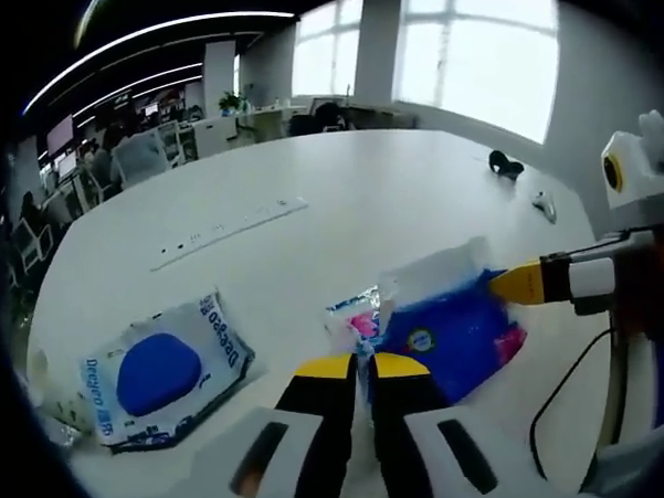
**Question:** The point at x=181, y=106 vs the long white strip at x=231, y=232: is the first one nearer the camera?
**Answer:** No.

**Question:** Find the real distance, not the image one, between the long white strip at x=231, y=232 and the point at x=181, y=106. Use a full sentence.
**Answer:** The estimated distance from the point at x=181, y=106 to the long white strip at x=231, y=232 is 6060 millimeters.

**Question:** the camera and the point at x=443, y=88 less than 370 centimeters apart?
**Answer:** Yes.

